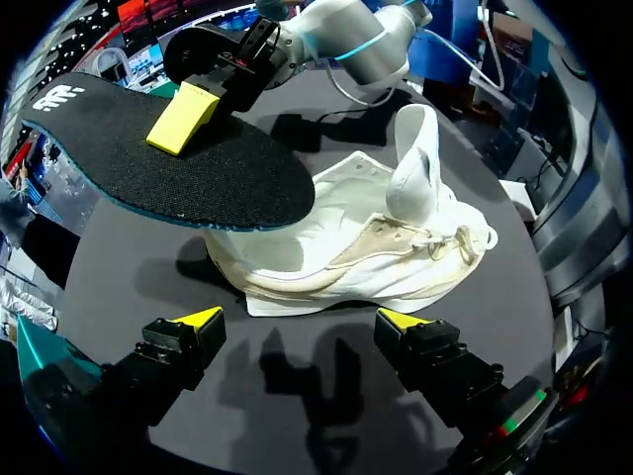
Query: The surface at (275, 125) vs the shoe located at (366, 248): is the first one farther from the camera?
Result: Yes
